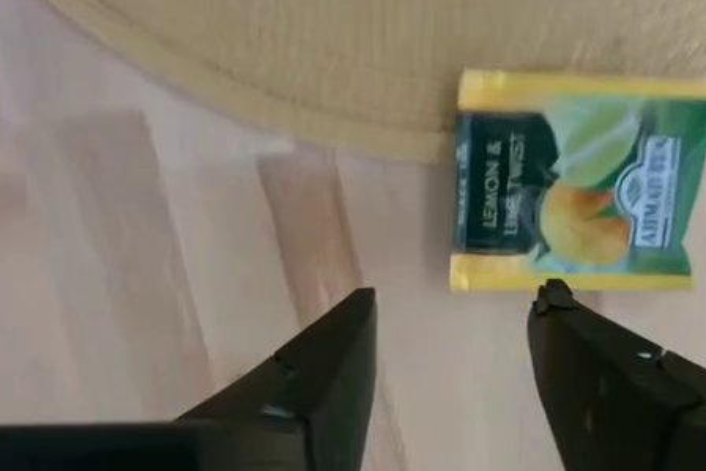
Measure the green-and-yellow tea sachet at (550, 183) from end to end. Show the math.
Real span ≈ 7.2 cm
Edges: (458, 179), (697, 190)
Span in pixels = √((697 - 458)² + (190 - 179)²) = 239 px
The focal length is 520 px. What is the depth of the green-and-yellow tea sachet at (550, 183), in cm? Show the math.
Distance from the camera = focal length · real span / span in pixels = 520 · 7.2 / 239 = 15.7 cm
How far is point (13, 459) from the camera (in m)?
0.035
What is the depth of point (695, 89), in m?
0.148
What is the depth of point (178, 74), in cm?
15.2
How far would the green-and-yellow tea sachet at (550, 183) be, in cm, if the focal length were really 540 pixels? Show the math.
Distance from the camera = focal length · real span / span in pixels = 540 · 7.2 / 239 = 16.3 cm
